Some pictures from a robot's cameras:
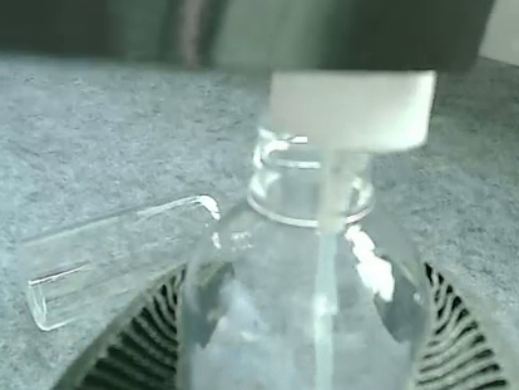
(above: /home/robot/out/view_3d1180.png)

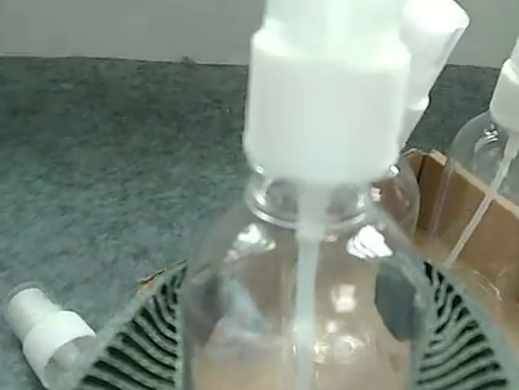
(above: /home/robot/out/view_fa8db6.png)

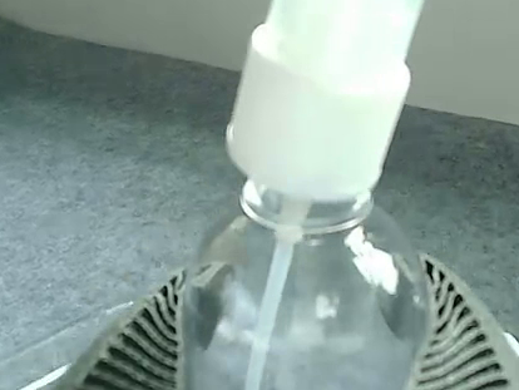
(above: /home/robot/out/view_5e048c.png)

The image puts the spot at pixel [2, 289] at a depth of 375 millimeters.
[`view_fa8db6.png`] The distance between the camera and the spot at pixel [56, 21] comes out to 394 millimeters.
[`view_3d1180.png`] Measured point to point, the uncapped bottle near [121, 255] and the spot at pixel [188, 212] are 44 millimeters apart.
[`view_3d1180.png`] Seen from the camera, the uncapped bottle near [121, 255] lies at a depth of 304 millimeters.
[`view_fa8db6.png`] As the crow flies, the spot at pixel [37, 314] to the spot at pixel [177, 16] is 231 millimeters.
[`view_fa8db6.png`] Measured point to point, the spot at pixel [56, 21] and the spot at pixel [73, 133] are 100 millimeters apart.
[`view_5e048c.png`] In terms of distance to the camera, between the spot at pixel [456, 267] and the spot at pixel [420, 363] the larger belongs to the spot at pixel [456, 267].
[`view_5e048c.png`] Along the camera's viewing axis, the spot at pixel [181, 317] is 102 millimeters out.
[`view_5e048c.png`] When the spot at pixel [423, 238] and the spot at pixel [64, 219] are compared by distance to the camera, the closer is the spot at pixel [423, 238].
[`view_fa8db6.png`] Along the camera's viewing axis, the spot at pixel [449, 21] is 126 millimeters out.
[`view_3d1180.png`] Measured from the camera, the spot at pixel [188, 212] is 327 millimeters away.
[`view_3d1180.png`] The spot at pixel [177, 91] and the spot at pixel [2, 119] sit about 120 millimeters from each other.
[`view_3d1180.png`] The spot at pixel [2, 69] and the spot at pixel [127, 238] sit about 250 millimeters from each other.
